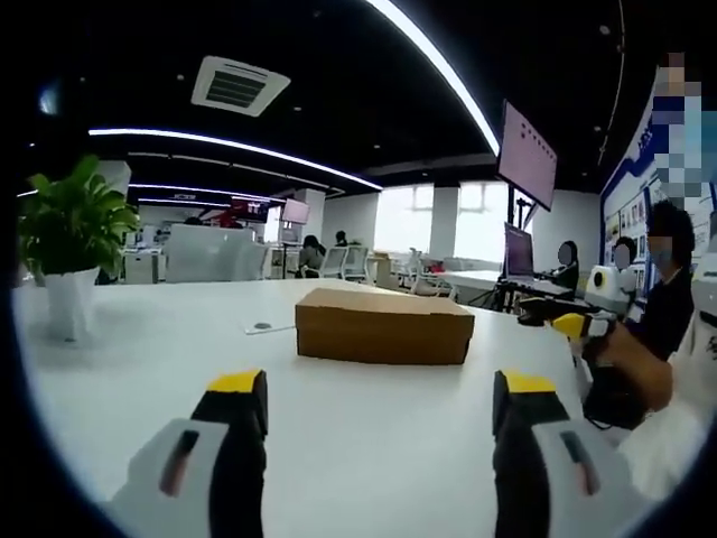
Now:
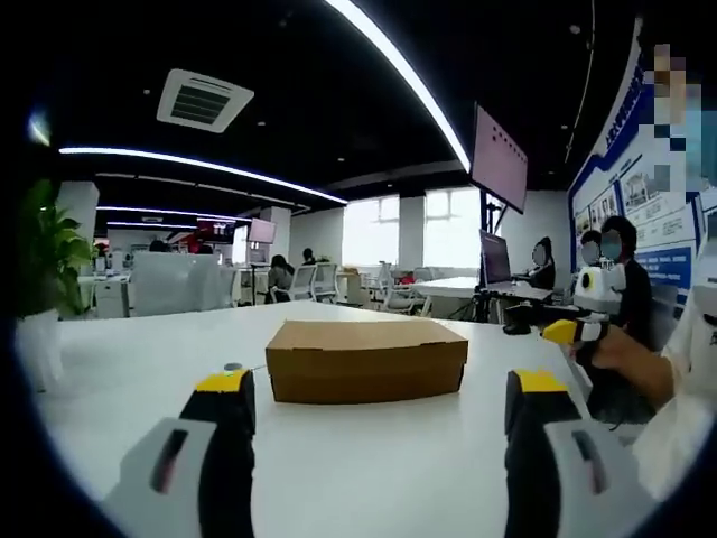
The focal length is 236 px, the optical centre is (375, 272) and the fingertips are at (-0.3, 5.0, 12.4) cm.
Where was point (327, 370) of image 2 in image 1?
[347, 328]
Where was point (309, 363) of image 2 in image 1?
[332, 320]
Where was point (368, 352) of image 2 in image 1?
[383, 315]
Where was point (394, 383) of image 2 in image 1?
[405, 348]
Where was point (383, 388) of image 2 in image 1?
[395, 351]
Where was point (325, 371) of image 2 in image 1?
[345, 329]
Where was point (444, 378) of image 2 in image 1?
[450, 349]
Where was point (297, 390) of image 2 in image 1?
[318, 346]
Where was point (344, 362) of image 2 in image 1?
[362, 323]
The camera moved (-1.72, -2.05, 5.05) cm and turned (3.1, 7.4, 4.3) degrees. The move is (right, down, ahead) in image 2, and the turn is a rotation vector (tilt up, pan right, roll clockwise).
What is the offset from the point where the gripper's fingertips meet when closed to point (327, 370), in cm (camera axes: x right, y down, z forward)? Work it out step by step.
Match in image 1: (347, 328)
Lens distortion: too large to triangulate
Estimated depth ≈ 30.0 cm
Right of the camera ≈ -6.6 cm
Down from the camera ≈ 13.5 cm
From the fingertips = (right, down, depth) - fingertips = (-6.6, 13.5, 30.0) - (-0.3, 5.0, 12.4) = (-6.3, 8.5, 17.6) cm
Between the fingers? no
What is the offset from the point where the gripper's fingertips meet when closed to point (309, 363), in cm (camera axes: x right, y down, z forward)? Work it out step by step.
Match in image 1: (332, 320)
Lens distortion: too large to triangulate
Estimated depth ≈ 29.5 cm
Right of the camera ≈ -9.0 cm
Down from the camera ≈ 12.5 cm
From the fingertips = (right, down, depth) - fingertips = (-9.0, 12.5, 29.5) - (-0.3, 5.0, 12.4) = (-8.7, 7.5, 17.1) cm
Between the fingers? no
